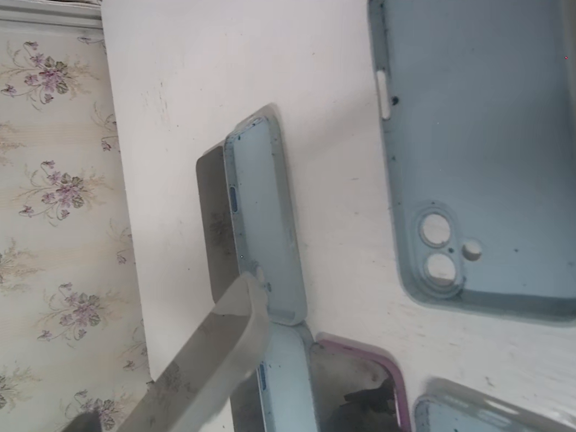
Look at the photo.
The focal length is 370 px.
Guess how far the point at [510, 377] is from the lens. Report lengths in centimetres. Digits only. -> 17.0
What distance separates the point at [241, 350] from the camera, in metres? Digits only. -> 0.109
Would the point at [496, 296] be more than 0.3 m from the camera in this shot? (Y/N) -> N.
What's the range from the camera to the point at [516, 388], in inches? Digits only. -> 6.7
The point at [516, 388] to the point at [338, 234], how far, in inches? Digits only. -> 4.3
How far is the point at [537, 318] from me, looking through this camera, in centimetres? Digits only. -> 15.8
